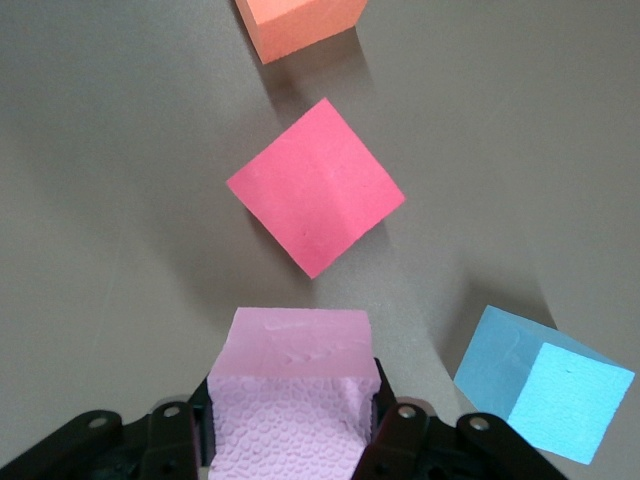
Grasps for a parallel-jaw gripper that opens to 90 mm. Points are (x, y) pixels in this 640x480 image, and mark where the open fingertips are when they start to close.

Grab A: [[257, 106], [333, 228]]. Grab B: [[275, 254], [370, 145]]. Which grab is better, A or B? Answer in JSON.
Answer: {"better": "B", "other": "finger_hits_object"}

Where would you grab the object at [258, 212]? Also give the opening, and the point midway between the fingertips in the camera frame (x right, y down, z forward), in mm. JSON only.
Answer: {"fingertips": [[255, 238], [372, 139]], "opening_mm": 82, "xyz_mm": [-5, -29, 208]}

